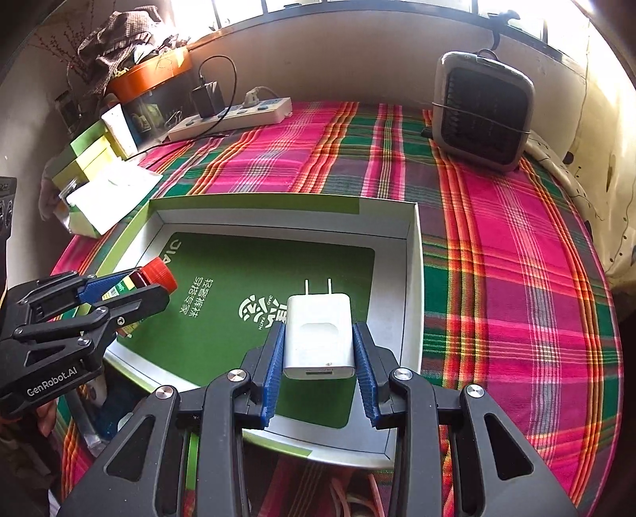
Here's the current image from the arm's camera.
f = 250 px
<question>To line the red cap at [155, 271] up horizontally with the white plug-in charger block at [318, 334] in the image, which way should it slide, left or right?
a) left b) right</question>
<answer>b</answer>
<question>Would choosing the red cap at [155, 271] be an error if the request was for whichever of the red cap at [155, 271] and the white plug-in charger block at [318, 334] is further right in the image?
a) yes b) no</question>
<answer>a</answer>
